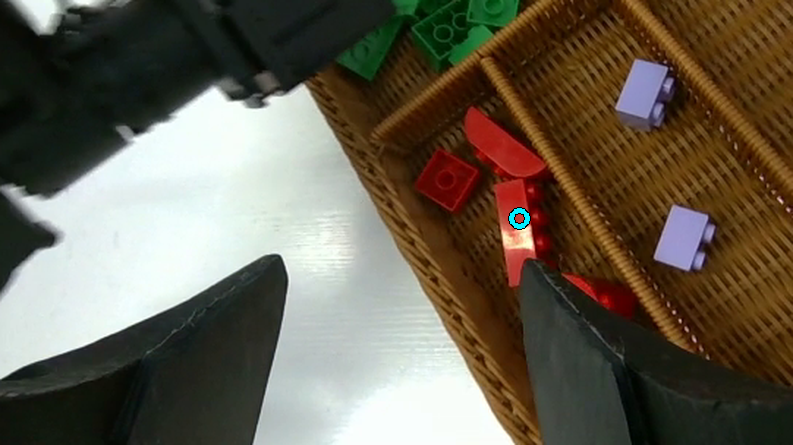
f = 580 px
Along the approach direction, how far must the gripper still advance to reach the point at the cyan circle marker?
~13.0 centimetres
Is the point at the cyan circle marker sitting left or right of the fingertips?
Right
